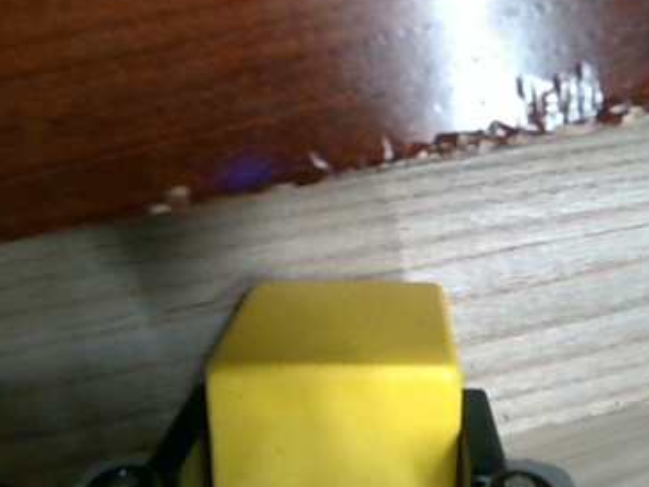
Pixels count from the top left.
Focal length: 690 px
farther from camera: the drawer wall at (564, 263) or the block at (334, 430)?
The drawer wall
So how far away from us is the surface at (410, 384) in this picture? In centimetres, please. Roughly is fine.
14 cm
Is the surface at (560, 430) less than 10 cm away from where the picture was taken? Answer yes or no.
No
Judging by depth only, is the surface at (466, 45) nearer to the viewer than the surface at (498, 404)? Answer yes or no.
Yes
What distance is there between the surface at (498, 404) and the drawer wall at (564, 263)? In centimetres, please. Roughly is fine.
5 cm
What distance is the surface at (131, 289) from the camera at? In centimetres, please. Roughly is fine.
19 cm
